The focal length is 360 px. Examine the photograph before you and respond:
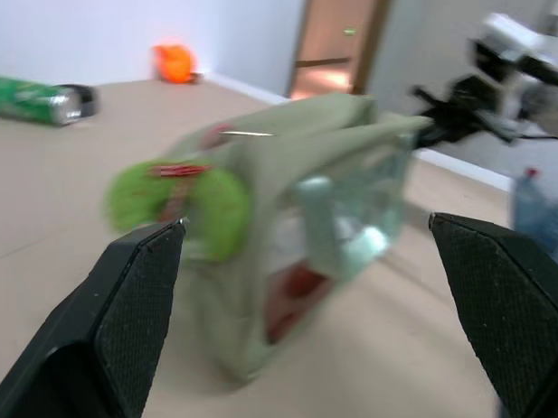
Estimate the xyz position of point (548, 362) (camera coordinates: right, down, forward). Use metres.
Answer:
(0.046, 0.026, 0.061)

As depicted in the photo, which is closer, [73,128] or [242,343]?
[242,343]

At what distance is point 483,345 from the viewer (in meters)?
0.077

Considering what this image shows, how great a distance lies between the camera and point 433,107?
387mm

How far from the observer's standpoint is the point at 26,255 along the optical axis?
0.962ft

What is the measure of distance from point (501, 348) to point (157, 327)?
0.072 meters

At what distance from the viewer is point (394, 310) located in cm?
31.9

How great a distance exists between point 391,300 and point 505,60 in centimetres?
23.1

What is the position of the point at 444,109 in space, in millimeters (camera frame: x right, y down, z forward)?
(175, -106, 378)

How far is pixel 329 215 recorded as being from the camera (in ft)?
0.671

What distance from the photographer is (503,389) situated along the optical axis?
0.070 meters

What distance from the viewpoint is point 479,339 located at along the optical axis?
7.8 cm

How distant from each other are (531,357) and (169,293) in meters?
0.076

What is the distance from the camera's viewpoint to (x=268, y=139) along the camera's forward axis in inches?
8.07

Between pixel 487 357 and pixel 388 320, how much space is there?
246 millimetres

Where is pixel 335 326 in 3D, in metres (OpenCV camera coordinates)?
(0.046, 0.096, 0.291)

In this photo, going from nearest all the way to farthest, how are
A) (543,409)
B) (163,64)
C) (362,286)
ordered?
(543,409), (362,286), (163,64)

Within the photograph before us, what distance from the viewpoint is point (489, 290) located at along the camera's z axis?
0.075 metres

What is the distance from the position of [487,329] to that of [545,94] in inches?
13.28

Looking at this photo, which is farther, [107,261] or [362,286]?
[362,286]

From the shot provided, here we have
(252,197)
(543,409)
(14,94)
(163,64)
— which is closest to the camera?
(543,409)

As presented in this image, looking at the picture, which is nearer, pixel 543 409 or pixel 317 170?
pixel 543 409

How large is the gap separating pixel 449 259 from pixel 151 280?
73mm
